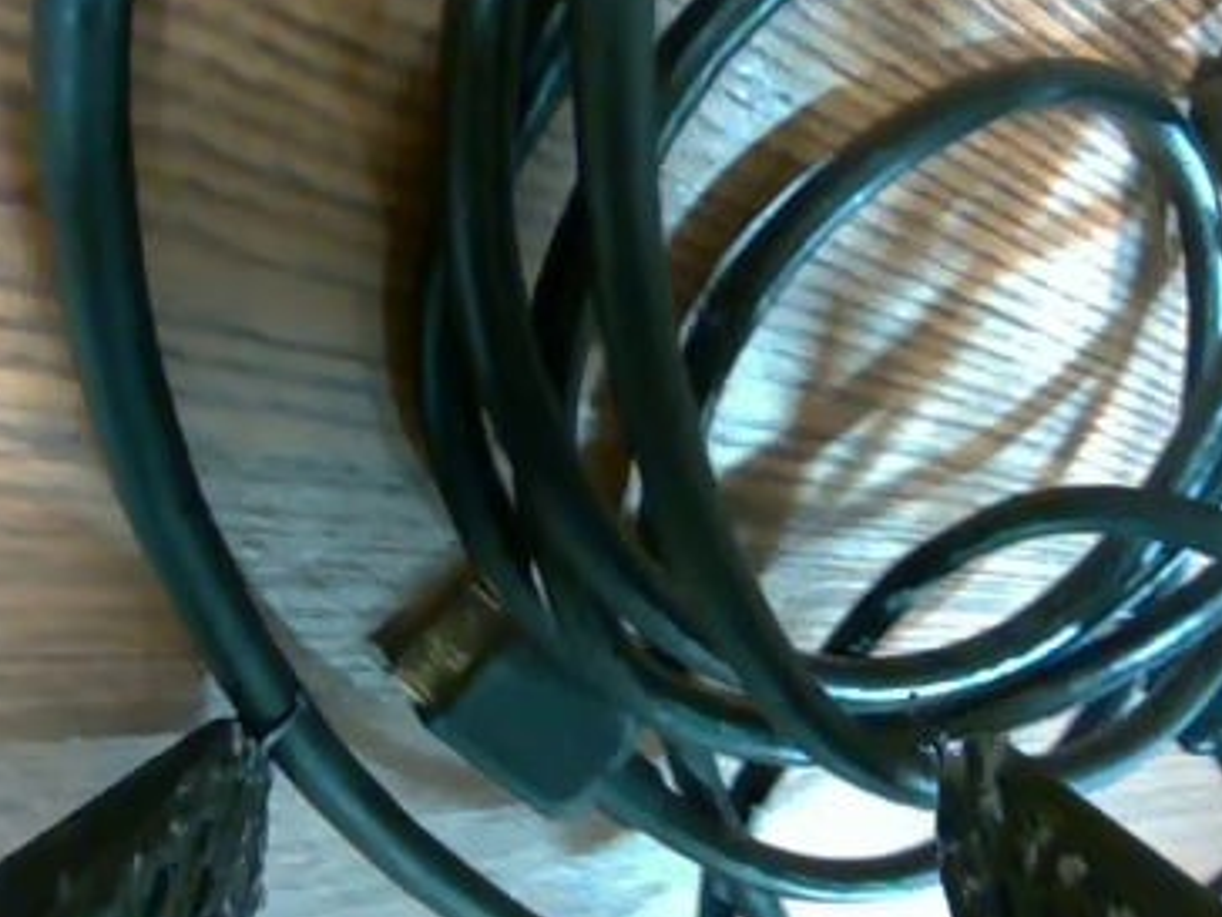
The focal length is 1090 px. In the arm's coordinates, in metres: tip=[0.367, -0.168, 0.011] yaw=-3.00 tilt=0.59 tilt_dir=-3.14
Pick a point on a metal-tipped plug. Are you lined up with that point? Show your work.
Metal-tipped plug: at (495, 693)
Where the gripper would land: (523, 674)
Gap right in the image ≈ -0.002 m
Gap up in the image ≈ -0.002 m
Image right, in the arm's axes = (cos(yaw), sin(yaw)) = (cos(-3.00), sin(-3.00)) = (-0.990, -0.141)
Image up, in the arm's axes = (-sin(yaw), cos(yaw)) = (0.141, -0.990)
Move = gap right × image right + gap up × image up = -0.002 × (-0.990, -0.141) + (-0.002) × (0.141, -0.990) = (0.002, 0.002) m
Target = tip + move = (0.367, -0.168) + (0.002, 0.002) = (0.369, -0.166) m
Distance to move = √(0.002² + 0.002²) = 0.003 m
Lined up (within 0.02 m)? 0.003 < 0.02, so yes
